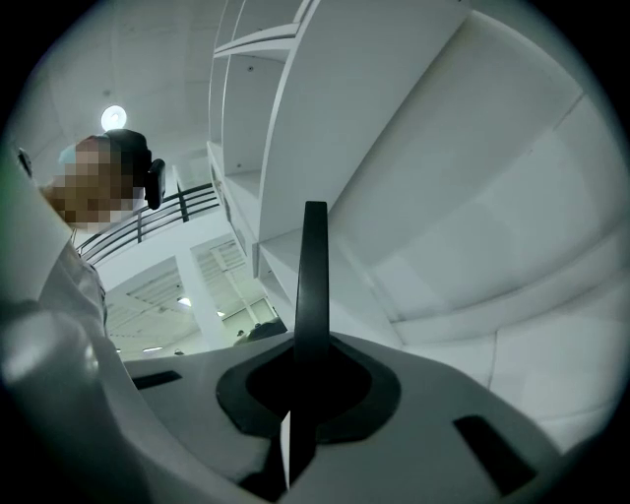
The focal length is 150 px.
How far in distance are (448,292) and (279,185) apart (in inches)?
17.69

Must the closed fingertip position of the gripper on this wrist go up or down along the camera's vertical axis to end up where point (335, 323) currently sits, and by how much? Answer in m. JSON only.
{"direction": "down", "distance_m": 0.127}

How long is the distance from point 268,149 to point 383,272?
41.0cm

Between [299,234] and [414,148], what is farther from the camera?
[299,234]

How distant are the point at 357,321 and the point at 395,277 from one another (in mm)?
163

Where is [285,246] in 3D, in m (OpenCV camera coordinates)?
(-0.085, -0.022, 0.409)

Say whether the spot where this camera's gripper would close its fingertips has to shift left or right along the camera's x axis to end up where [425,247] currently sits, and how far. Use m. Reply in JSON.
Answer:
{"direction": "right", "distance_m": 0.255}

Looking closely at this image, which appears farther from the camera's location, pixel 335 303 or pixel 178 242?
pixel 178 242

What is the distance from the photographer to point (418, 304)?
358mm

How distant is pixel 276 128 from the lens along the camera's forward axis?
16.6 cm

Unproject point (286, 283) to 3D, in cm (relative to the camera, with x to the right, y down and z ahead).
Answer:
(-7.5, 7.5, 36.6)

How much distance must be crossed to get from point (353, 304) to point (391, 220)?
0.249 metres

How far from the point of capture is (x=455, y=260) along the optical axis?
24.7 centimetres

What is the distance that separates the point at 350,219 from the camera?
428 mm

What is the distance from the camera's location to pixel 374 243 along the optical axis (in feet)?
1.311

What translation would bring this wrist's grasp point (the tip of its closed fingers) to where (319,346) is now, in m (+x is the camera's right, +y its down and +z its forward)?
(0.009, 0.003, -0.025)

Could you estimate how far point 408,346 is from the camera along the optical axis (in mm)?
409

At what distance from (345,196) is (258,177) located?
0.329m

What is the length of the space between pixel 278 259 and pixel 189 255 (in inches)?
66.73

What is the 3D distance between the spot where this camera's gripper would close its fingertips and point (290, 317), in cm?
49.4

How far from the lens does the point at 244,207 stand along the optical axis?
41.3 centimetres

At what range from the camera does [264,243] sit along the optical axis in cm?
39.2

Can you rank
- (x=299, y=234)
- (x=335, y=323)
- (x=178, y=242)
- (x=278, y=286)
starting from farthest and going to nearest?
(x=178, y=242), (x=278, y=286), (x=299, y=234), (x=335, y=323)

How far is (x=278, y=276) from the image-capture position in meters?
0.368

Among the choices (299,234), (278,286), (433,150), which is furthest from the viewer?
(278,286)

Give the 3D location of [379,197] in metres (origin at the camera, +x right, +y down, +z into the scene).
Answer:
(0.152, -0.138, 0.329)
